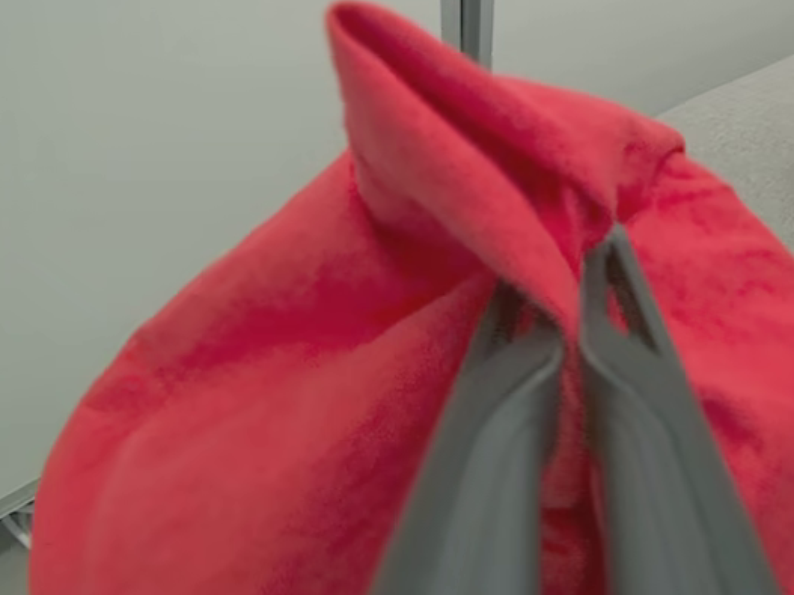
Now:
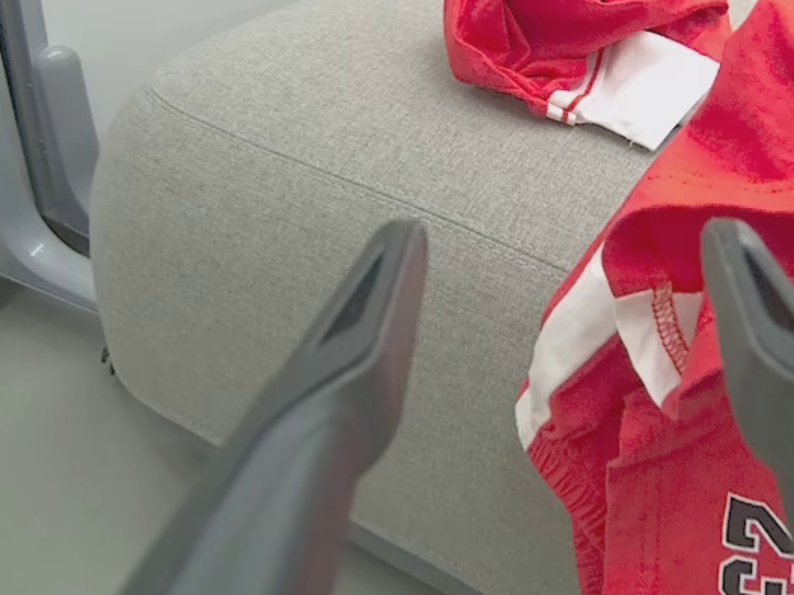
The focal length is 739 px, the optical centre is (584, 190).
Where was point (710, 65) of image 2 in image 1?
out of view
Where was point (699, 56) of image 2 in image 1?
out of view
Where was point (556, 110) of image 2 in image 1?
out of view
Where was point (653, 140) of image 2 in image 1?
out of view
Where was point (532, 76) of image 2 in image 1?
out of view
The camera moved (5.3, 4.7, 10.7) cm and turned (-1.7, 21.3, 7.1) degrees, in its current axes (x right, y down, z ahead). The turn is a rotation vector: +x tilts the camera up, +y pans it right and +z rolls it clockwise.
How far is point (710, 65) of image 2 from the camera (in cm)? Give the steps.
Same point in image 1: out of view, so can't triangulate
Depth by eye: about 41.2 cm
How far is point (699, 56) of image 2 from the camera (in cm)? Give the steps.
Same point in image 1: out of view, so can't triangulate
Depth by eye: about 41.4 cm
